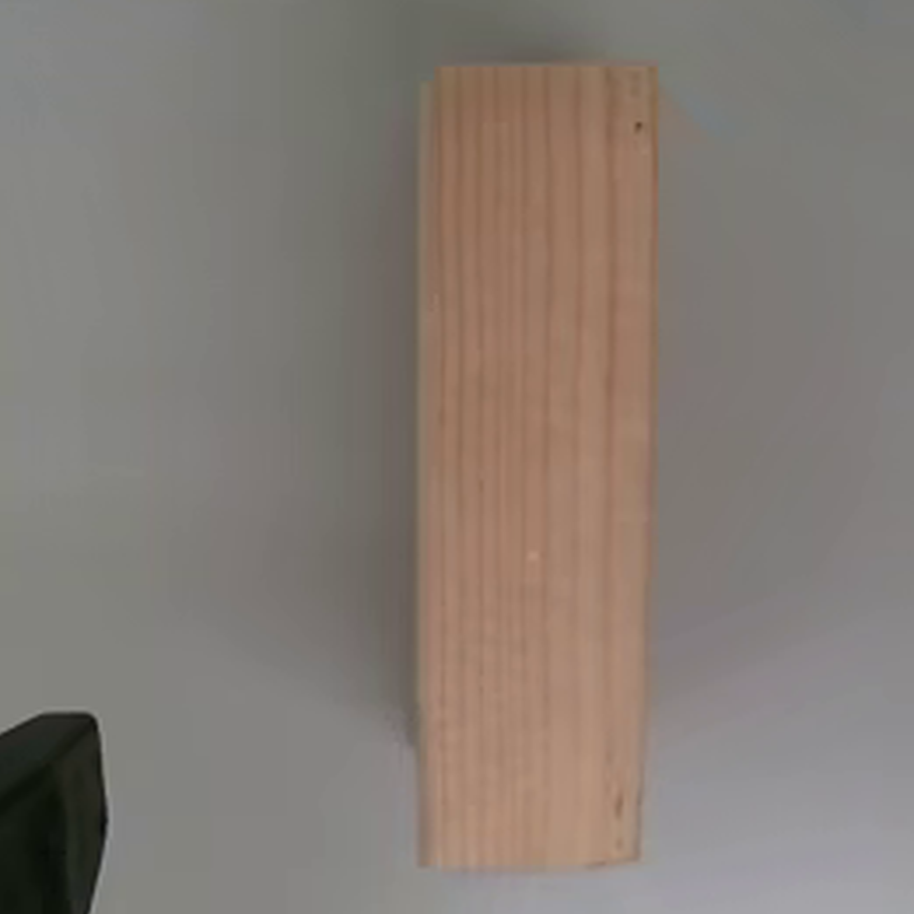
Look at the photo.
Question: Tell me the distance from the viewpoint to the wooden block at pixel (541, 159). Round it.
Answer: ~20 centimeters

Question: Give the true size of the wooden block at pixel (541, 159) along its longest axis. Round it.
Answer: ~12 centimeters

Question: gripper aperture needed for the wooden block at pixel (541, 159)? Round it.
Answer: ~3 centimeters

